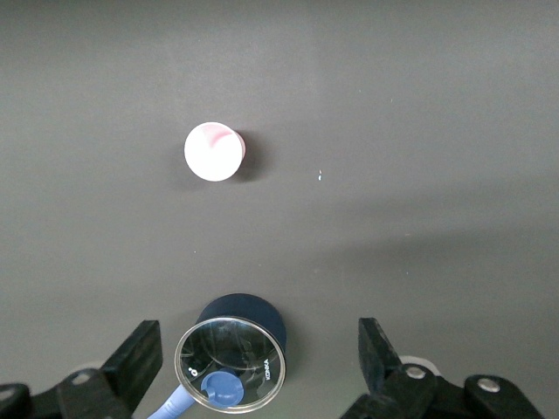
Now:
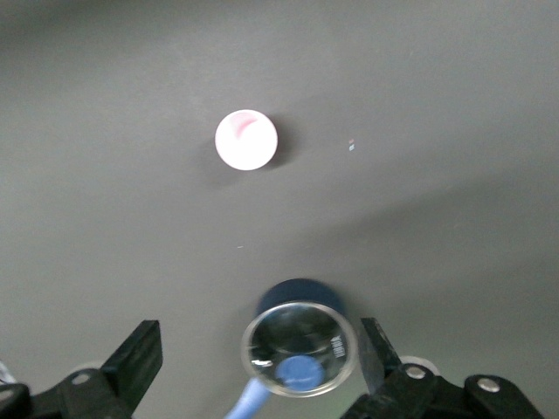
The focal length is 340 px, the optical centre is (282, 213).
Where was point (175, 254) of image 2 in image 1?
[130, 246]
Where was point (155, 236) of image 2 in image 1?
[113, 225]
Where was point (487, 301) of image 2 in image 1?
[425, 352]
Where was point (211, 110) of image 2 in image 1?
[191, 114]
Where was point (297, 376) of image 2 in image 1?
[218, 391]
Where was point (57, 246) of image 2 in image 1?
[14, 215]
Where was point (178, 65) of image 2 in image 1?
[167, 65]
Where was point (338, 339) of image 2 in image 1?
[271, 362]
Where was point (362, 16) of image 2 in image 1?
[350, 55]
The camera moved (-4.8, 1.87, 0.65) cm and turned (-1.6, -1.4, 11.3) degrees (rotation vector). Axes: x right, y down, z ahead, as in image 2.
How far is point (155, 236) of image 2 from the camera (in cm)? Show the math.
In image 1: (113, 225)
Lens distortion: small
Corrected for the turn = (113, 225) rotated by (1.6, 1.4, -11.3) degrees = (128, 247)
Disparity in x = 128 − 155 = -27 px
Pixels from centre = 128 − 282 = -154 px
Depth = (focal length × move right − pixels from centre × move ahead) / disparity = (340 × (-4.8) − (-154) × 0.65) / (-27) = (-1632 − (-100.1)) / (-27) = -1531.9 / (-27) = 56.7 cm
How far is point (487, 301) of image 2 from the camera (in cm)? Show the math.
In image 1: (425, 352)
Lens distortion: small
Corrected for the turn = (425, 352) rotated by (1.6, 1.4, -11.3) degrees = (457, 311)
Disparity in x = 457 − 487 = -30 px
Pixels from centre = 457 − 282 = 175 px
Depth = (focal length × move right − pixels from centre × move ahead) / disparity = (340 × (-4.8) − 175 × 0.65) / (-30) = (-1632 − 113.75) / (-30) = -1745.75 / (-30) = 58.2 cm
